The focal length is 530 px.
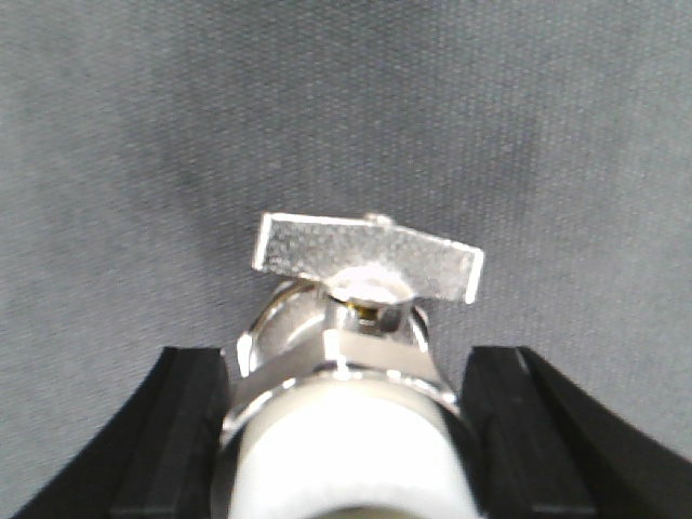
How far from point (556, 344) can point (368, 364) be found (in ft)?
0.38

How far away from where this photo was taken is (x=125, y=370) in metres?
0.18

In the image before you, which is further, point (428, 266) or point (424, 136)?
point (424, 136)

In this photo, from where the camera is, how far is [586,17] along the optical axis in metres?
0.15

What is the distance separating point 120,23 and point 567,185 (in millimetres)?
140

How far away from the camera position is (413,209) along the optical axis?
0.554 feet

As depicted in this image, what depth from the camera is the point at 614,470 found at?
7.0 centimetres

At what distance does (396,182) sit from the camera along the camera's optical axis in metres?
0.17

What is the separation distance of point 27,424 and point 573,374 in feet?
0.62

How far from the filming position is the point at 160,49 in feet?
0.50

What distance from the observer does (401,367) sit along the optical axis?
9.4cm

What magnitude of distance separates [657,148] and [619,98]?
20 millimetres

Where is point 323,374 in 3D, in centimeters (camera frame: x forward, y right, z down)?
(9.0, -0.4, 2.2)

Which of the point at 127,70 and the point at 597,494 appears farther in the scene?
the point at 127,70

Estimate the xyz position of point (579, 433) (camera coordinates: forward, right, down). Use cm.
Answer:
(8.0, 3.5, 2.8)

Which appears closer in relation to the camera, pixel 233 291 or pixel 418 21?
pixel 418 21

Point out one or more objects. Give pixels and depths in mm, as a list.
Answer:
- belt (118, 130): 160 mm
- like valve (368, 257): 118 mm

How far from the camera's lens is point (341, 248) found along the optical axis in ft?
0.38
